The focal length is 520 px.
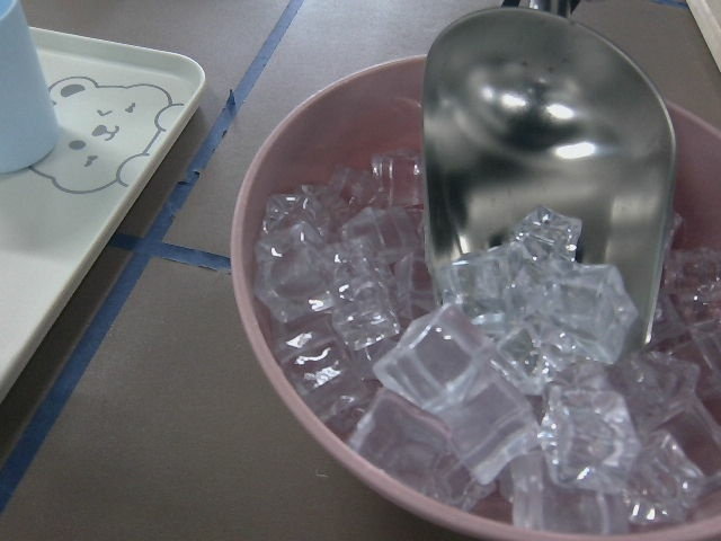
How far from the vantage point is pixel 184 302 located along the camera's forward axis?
10.14 inches

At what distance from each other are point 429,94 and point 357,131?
0.118 feet

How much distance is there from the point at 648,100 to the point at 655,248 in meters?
0.060

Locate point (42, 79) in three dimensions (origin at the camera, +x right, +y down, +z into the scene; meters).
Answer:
(-0.175, -0.107, 0.286)

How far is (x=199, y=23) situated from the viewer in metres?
0.404

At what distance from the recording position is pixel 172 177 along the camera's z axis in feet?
1.004

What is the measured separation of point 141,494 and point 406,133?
18.7cm

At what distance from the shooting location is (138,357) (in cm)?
23.9

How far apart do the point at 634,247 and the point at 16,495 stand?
0.259 m

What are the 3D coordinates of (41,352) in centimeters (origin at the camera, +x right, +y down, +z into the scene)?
(-14.5, 3.6, 23.7)

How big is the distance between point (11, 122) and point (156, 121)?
80 mm

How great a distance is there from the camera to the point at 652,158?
0.679 ft

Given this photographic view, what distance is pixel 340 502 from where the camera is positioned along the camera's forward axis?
209 millimetres

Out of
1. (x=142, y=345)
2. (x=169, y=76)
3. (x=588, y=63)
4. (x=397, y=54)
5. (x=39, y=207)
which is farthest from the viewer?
(x=397, y=54)

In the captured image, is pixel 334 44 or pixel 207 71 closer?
pixel 207 71

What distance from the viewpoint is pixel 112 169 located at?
30.4 centimetres

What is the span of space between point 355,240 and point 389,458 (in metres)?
0.085

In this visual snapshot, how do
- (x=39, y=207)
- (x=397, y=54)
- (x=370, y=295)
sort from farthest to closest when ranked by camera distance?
(x=397, y=54) > (x=39, y=207) > (x=370, y=295)

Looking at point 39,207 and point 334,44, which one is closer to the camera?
point 39,207

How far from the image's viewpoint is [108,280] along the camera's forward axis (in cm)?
26.2

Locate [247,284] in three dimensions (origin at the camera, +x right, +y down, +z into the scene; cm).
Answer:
(-3.4, 0.3, 15.5)

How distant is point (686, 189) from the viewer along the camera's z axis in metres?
0.224

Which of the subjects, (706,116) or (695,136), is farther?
(706,116)
